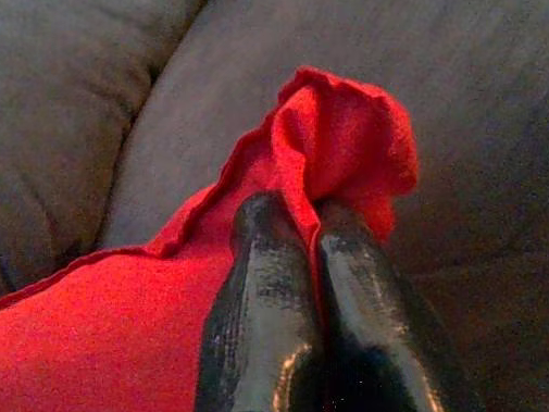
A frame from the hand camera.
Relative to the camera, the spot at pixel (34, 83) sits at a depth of 0.25 m.
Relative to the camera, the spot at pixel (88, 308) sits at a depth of 0.12 m.
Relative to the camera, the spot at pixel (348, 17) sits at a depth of 0.25 m.
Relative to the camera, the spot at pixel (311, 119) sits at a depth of 0.09 m.
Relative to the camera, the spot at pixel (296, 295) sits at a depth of 0.06 m.
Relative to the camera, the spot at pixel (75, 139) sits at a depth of 0.25 m.
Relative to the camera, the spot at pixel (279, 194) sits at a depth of 0.09 m.
